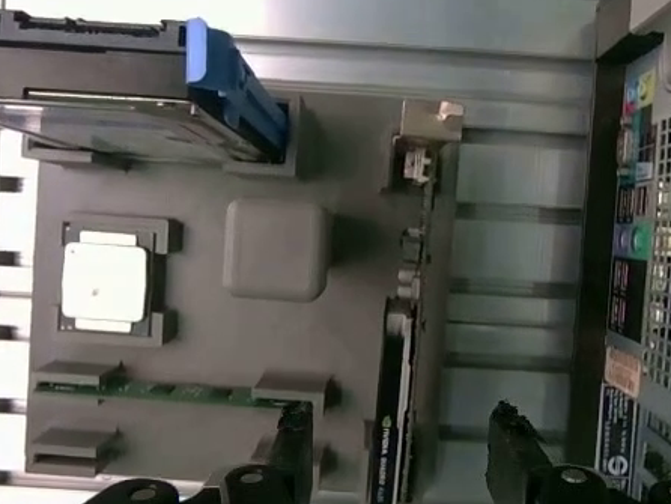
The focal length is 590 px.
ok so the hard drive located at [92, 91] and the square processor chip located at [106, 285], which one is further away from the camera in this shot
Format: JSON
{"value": "square processor chip"}

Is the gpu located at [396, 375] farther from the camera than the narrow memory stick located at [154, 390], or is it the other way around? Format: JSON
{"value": "narrow memory stick"}

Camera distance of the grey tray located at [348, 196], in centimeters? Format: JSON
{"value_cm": 30.8}

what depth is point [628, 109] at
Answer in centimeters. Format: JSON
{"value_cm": 27.9}

